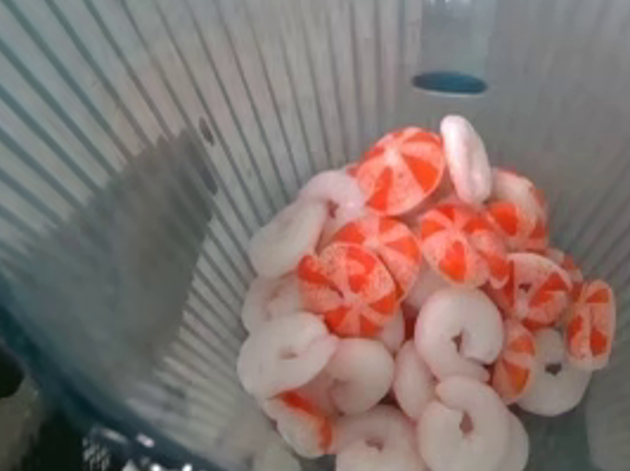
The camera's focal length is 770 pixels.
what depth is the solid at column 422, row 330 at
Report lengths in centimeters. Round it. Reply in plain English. It's about 12 centimetres away.
